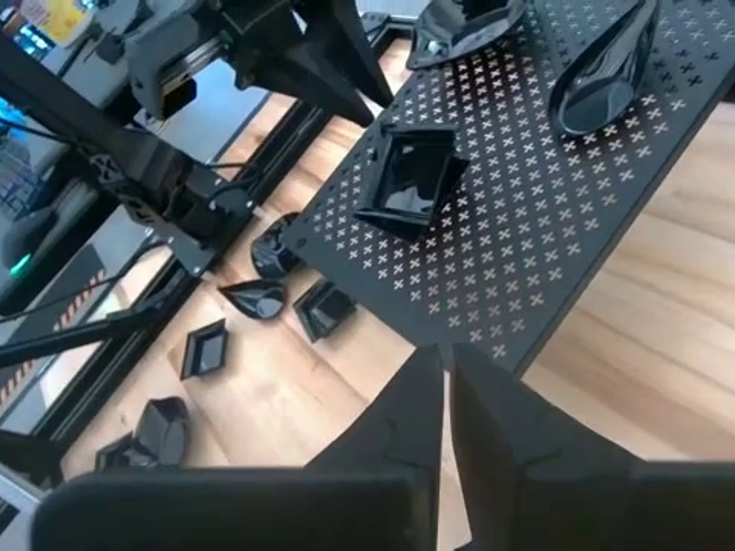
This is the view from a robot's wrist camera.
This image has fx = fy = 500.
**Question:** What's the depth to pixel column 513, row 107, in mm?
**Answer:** Depth: 316 mm.

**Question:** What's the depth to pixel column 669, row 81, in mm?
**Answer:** Depth: 259 mm.

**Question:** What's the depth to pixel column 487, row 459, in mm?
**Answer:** Depth: 73 mm.

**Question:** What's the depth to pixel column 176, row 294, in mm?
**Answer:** Depth: 665 mm.

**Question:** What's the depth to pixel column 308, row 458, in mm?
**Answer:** Depth: 445 mm.

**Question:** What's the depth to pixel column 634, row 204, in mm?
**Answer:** Depth: 238 mm.

